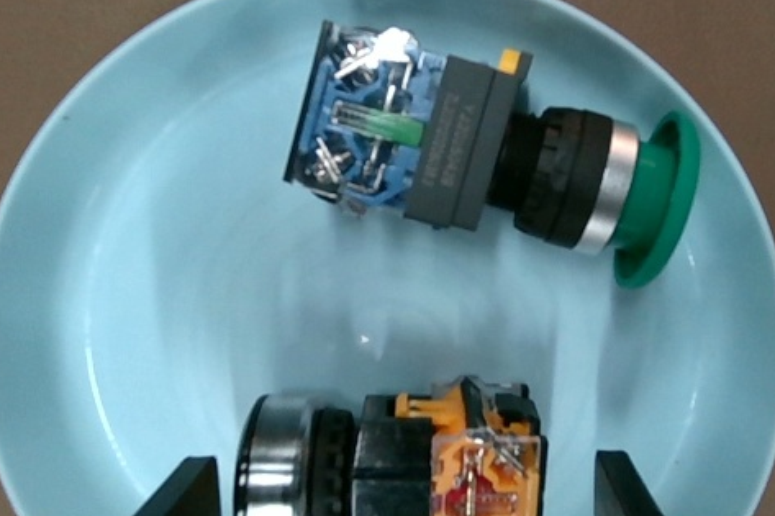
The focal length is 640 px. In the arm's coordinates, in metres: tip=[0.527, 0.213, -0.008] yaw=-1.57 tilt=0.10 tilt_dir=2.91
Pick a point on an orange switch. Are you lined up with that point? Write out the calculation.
Orange switch: at (398, 482)
Going straight down, the gripper lands at: (411, 466)
Gap right in the image ≈ 0.000 m
Gap up in the image ≈ 0.013 m (measured in the arm's xy plane; from this camera angle, the point appears below the landing spot)
Image right, in the arm's axes = (cos(yaw), sin(yaw)) = (cos(-1.57), sin(-1.57)) = (0.001, -1.000)
Image up, in the arm's axes = (-sin(yaw), cos(yaw)) = (1.000, 0.001)
Move = gap right × image right + gap up × image up = 0.000 × (0.001, -1.000) + 0.013 × (1.000, 0.001) = (0.013, 0.000) m
Target = tip + move = (0.527, 0.213) + (0.013, 0.000) = (0.540, 0.213) m
Distance to move = √(0.013² + 0.000²) = 0.013 m
Lined up (within 0.02 m)? 0.013 < 0.02, so yes
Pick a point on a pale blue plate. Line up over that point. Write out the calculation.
Pale blue plate: at (118, 254)
Going straight down, the gripper lands at: (411, 466)
Gap right in the image ≈ -0.071 m
Gap up in the image ≈ 0.058 m
Image right, in the arm's axes = (cos(yaw), sin(yaw)) = (cos(-1.57), sin(-1.57)) = (0.001, -1.000)
Image up, in the arm's axes = (-sin(yaw), cos(yaw)) = (1.000, 0.001)
Move = gap right × image right + gap up × image up = -0.071 × (0.001, -1.000) + 0.058 × (1.000, 0.001) = (0.058, 0.071) m
Target = tip + move = (0.527, 0.213) + (0.058, 0.071) = (0.585, 0.284) m
Distance to move = √(0.058² + 0.071²) = 0.092 m
Already lined up (within 0.02 m)? 0.092 ≥ 0.02, so no
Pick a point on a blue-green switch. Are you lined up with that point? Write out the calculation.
Blue-green switch: at (479, 146)
Going straight down, the gripper lands at: (411, 466)
Gap right in the image ≈ 0.018 m
Gap up in the image ≈ 0.084 m
Image right, in the arm's axes = (cos(yaw), sin(yaw)) = (cos(-1.57), sin(-1.57)) = (0.001, -1.000)
Image up, in the arm's axes = (-sin(yaw), cos(yaw)) = (1.000, 0.001)
Move = gap right × image right + gap up × image up = 0.018 × (0.001, -1.000) + 0.084 × (1.000, 0.001) = (0.084, -0.018) m
Target = tip + move = (0.527, 0.213) + (0.084, -0.018) = (0.611, 0.195) m
Distance to move = √(0.084² + (-0.018)²) = 0.086 m
Lined up (within 0.02 m)? 0.086 ≥ 0.02, so no
